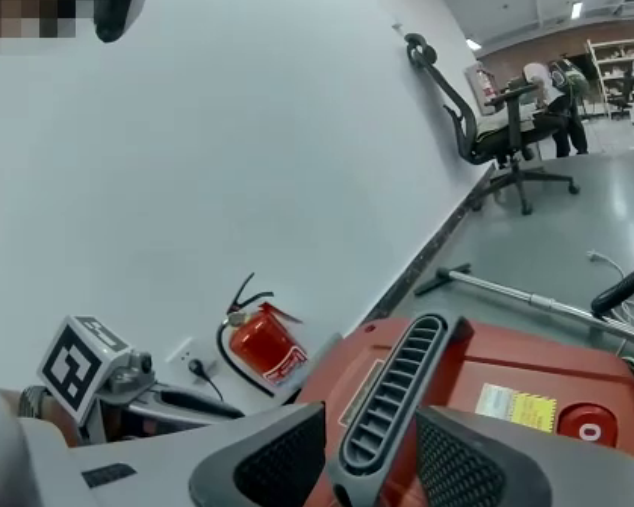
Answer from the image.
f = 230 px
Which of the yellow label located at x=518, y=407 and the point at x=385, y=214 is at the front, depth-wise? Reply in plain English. Of the yellow label located at x=518, y=407 and the point at x=385, y=214, nearest the camera position is the yellow label located at x=518, y=407.
